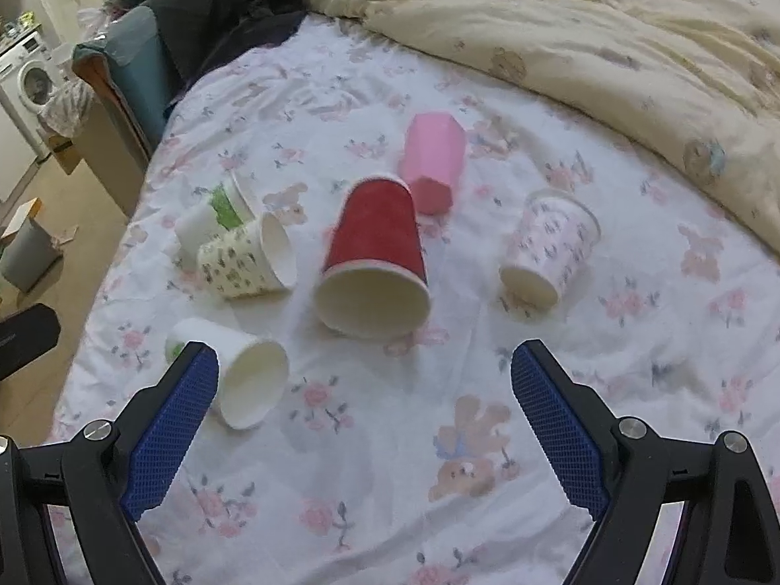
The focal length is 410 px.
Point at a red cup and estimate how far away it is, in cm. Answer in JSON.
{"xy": [374, 259], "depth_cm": 27.1}
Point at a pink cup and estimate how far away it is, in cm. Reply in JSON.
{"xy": [434, 166], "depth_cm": 37.8}
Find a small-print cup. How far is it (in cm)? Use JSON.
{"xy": [249, 259], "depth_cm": 32.5}
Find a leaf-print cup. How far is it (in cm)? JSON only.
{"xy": [212, 219], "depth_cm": 37.3}
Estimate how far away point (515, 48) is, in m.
0.47
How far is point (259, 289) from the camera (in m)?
0.34
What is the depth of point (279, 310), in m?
0.35
